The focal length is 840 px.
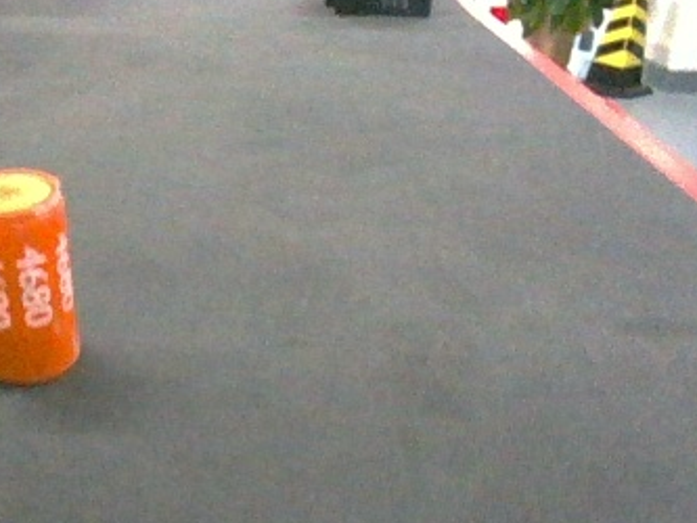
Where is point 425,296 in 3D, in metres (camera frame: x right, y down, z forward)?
(0.040, 0.019, 0.459)

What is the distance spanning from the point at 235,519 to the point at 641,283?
0.300 meters

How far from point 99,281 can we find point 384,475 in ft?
0.676

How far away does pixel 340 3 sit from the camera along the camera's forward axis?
125.0 cm

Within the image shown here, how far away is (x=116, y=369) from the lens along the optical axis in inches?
14.35

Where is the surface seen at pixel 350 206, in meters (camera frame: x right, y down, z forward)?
(0.000, -0.036, 0.576)

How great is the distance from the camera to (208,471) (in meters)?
0.308

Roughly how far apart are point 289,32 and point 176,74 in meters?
0.268

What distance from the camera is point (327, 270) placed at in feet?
1.568

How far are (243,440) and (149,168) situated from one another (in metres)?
0.344

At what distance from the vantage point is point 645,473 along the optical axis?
1.099 ft

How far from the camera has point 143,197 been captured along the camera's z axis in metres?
0.565

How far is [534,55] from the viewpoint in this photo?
1.068 meters

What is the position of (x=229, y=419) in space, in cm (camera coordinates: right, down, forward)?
(-4.9, 6.5, 34.0)

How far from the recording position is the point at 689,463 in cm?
34.5

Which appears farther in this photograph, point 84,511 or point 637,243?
point 637,243

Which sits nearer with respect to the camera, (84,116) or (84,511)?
(84,511)

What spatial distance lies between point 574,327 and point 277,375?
0.523 ft

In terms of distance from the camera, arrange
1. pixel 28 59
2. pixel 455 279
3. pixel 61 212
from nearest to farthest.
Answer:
pixel 61 212 → pixel 455 279 → pixel 28 59

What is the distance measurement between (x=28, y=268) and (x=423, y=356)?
0.601ft

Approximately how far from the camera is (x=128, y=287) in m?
0.438

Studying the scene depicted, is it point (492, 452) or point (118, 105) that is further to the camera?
point (118, 105)

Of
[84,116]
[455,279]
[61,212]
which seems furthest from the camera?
[84,116]
